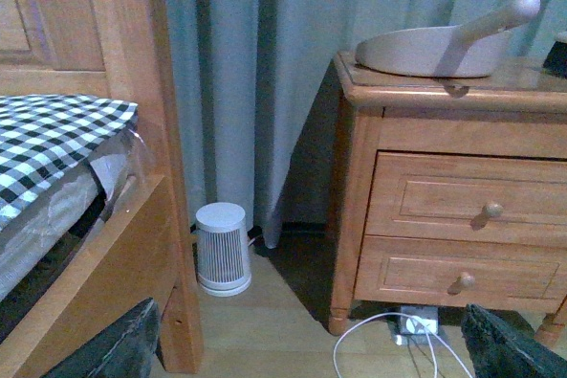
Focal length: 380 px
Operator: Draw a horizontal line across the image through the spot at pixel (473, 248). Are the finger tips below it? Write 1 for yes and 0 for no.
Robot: 1
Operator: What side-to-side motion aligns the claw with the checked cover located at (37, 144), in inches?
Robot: Left: 7.9 in
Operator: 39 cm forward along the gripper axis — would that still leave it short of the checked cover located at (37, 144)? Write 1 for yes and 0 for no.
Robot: 0
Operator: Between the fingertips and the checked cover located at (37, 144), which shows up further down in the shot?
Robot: The fingertips
